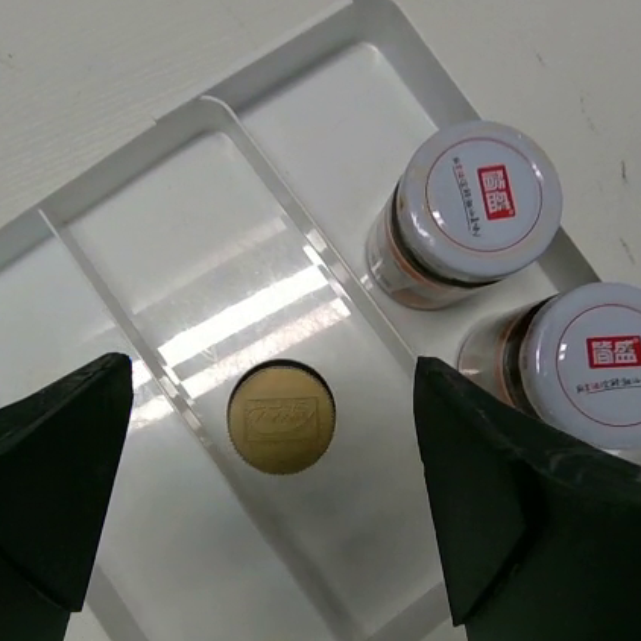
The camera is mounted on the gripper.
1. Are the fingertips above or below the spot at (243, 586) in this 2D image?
Above.
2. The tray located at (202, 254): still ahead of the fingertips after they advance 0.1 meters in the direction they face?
Yes.
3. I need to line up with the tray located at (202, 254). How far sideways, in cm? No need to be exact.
4 centimeters to the left.
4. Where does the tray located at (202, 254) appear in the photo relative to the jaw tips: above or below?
Above.
